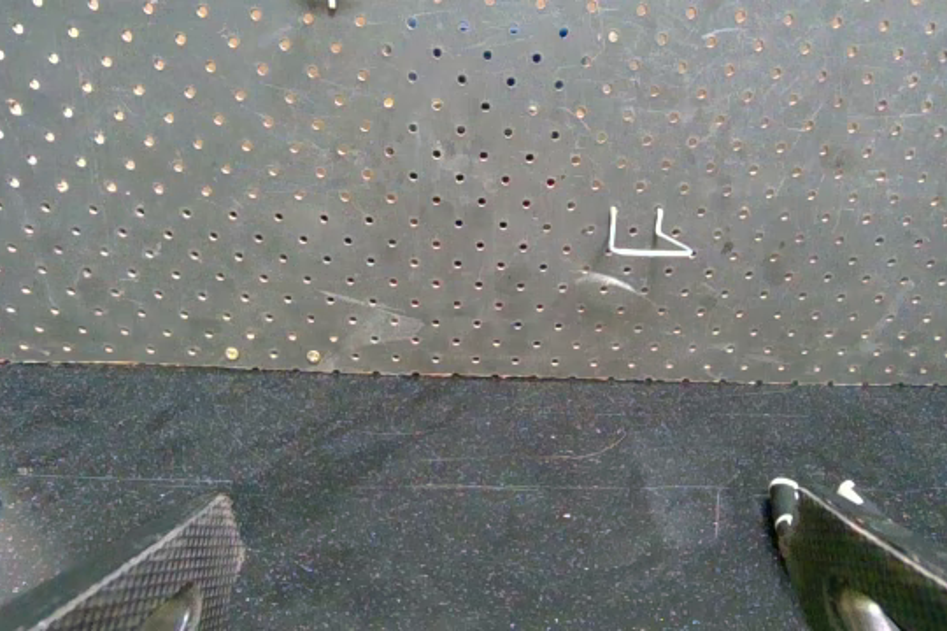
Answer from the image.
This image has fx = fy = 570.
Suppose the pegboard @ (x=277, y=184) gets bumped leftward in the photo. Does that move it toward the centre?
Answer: no
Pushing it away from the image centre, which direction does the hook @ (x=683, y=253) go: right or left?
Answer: right
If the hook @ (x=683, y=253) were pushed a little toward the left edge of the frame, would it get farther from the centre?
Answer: no
